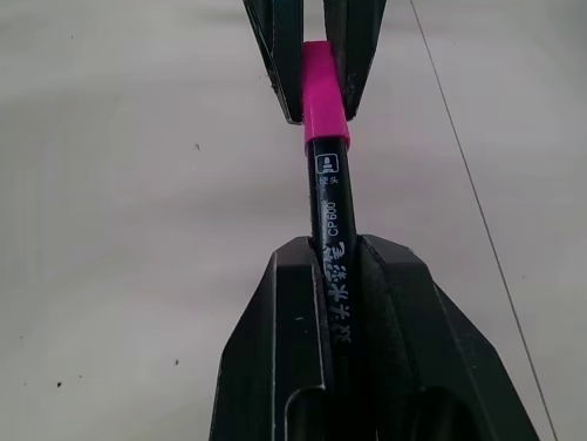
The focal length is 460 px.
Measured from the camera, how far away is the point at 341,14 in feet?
0.378

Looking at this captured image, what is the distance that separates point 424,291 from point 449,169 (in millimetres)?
221

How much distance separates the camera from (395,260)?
7.6 cm

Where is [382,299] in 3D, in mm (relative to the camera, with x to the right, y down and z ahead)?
(14, 12, 72)

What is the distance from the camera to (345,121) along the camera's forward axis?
0.346ft

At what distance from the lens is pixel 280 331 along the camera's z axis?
0.212 feet

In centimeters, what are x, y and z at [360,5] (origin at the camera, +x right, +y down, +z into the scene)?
(1.6, -5.1, 11.1)

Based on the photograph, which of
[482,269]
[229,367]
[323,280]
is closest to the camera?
[229,367]

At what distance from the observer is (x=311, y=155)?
0.332 feet

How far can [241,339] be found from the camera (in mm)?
67

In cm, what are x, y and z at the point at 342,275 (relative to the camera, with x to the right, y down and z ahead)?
(0.9, 1.0, 8.7)

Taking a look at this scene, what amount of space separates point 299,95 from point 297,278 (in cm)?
5.6

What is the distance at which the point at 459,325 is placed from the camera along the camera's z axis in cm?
6.7

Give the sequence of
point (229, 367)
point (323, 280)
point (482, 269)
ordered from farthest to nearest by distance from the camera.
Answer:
1. point (482, 269)
2. point (323, 280)
3. point (229, 367)

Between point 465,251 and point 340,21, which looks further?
point 465,251

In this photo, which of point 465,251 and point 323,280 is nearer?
point 323,280

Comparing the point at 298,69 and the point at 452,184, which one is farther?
the point at 452,184

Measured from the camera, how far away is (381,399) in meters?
0.069

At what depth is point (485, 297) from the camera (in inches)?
9.84

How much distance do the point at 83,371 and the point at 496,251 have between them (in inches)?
8.74

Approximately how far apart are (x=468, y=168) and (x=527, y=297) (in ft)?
0.263

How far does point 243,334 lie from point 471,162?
250 millimetres

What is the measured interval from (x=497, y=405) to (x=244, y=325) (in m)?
0.035
